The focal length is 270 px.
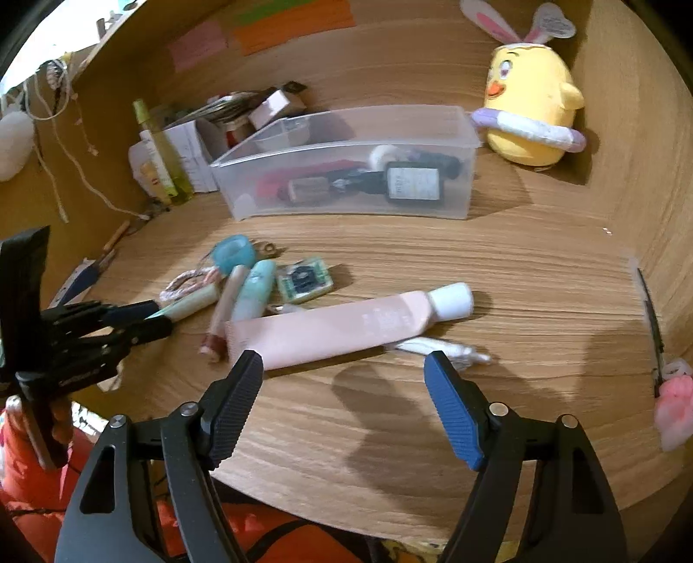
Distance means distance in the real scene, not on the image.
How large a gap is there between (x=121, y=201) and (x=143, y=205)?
6.0 cm

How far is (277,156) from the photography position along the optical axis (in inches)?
8.54

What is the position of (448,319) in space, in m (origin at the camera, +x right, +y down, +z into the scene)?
(0.062, 0.018, 0.146)

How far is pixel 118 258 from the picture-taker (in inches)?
13.36

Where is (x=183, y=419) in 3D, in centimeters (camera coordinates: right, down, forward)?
(-4.8, 4.0, 6.4)

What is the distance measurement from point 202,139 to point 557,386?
0.495 meters

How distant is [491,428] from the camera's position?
2.54 inches

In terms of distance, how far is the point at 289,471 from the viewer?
4.42 inches

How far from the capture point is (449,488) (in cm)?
9.2

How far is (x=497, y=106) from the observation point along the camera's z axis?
22.2 centimetres

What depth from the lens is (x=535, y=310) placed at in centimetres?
14.3

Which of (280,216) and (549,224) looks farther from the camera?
(280,216)

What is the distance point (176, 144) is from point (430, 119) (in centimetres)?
39.7

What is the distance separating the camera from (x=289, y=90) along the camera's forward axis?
35.5 centimetres

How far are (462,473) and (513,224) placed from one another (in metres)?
0.206

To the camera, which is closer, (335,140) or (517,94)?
(517,94)

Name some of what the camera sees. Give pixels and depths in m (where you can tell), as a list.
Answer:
- tube (190,303): 0.196 m
- clear plastic bin (346,204)
- white cap (452,302): 0.141 m
- yellow plush chick (528,112): 0.191 m

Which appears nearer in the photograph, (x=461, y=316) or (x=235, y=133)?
(x=461, y=316)
